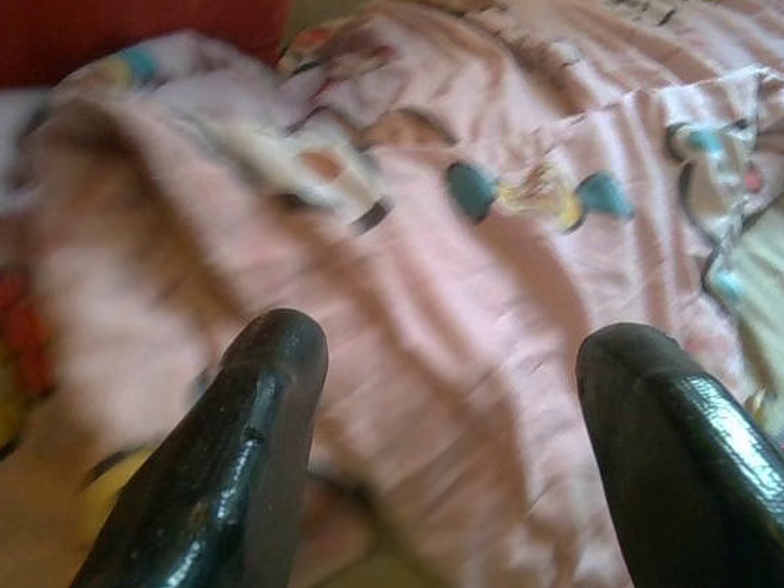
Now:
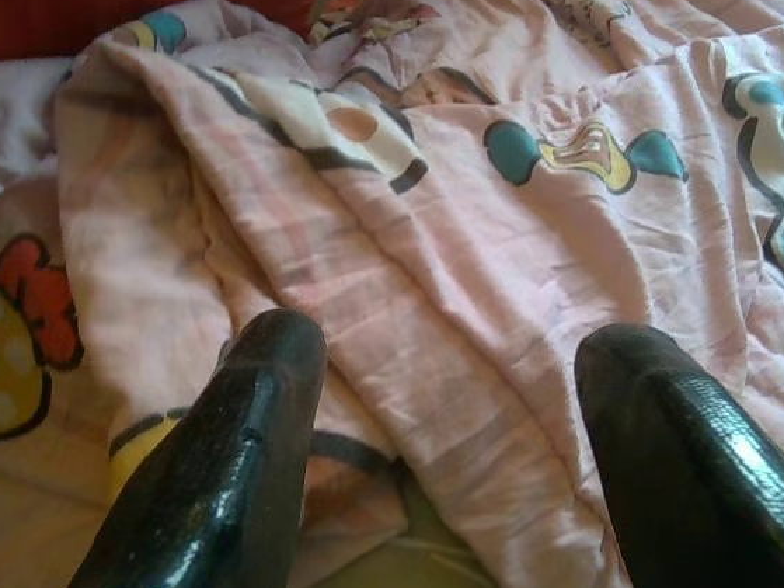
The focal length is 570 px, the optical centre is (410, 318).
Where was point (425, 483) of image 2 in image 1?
[385, 509]
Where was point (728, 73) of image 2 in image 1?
[668, 121]
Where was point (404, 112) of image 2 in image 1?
[368, 153]
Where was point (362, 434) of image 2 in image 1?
[328, 462]
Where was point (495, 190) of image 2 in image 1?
[453, 228]
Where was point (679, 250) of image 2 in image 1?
[623, 285]
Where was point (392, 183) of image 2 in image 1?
[356, 222]
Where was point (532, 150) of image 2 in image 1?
[488, 191]
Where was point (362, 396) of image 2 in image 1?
[327, 426]
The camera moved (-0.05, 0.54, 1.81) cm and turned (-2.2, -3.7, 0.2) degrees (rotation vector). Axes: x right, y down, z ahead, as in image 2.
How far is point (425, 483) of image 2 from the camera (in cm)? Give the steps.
In image 1: (385, 509)
Lens distortion: small
Without the rotation = (385, 509) rotated by (2.2, 3.7, -0.2) degrees = (423, 485)
Parallax in x = 423 - 425 = -2 px, too small to triangulate
Depth by eye ≈ 24.6 cm
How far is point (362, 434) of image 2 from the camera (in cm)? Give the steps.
In image 1: (328, 462)
Lens distortion: small
Without the rotation = (328, 462) rotated by (2.2, 3.7, -0.2) degrees = (366, 438)
Parallax in x = 366 - 362 = 4 px, too small to triangulate
Depth by eye ≈ 23.4 cm
